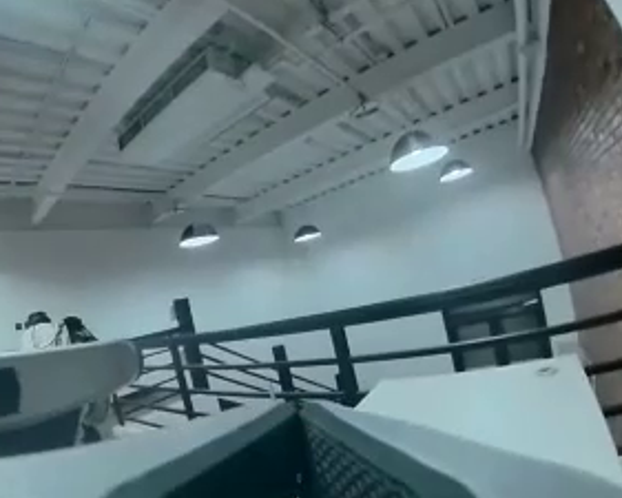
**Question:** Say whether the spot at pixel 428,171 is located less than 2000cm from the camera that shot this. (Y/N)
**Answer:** Y

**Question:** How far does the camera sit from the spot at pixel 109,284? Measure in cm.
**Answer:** 428.4cm from the camera.

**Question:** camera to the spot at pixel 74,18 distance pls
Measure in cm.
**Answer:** The spot at pixel 74,18 sits about 153.5cm away.

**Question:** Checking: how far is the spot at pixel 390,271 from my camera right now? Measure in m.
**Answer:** Estimated at 6.711m.

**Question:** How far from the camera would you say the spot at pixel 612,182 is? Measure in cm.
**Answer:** The camera is 178.9cm from the spot at pixel 612,182.

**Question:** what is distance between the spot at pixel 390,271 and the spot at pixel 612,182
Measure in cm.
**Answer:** They're about 501.6cm apart.

